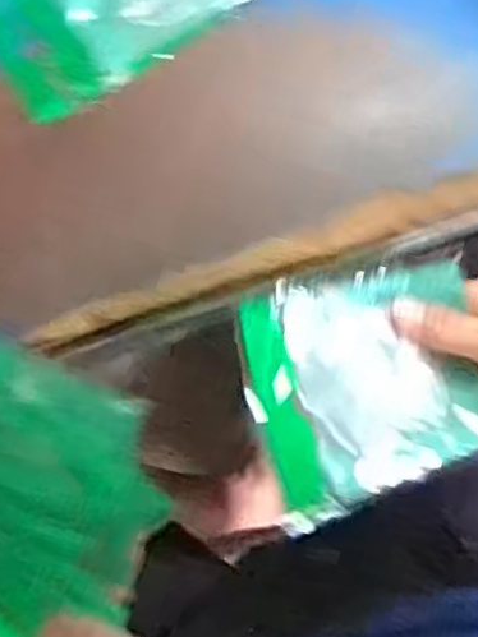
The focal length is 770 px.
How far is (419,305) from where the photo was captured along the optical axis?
0.409 m

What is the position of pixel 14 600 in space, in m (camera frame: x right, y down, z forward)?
(-0.087, 0.110, 0.348)

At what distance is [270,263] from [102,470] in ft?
0.466

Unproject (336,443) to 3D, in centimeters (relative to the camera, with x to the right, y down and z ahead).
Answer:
(5.0, 6.1, 39.2)

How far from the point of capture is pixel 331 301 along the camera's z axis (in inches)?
15.96

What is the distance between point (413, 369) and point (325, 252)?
8.1cm

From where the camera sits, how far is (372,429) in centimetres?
39.8

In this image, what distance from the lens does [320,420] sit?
0.390 meters

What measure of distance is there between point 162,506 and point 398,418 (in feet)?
0.405

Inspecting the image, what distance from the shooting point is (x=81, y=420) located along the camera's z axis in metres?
0.353

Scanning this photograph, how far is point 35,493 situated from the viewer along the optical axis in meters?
0.352

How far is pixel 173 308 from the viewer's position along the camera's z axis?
0.437m

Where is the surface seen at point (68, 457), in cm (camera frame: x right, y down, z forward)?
(-6.9, 5.6, 35.3)

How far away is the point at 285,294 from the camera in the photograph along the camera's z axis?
397 mm

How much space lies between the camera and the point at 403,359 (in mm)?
406
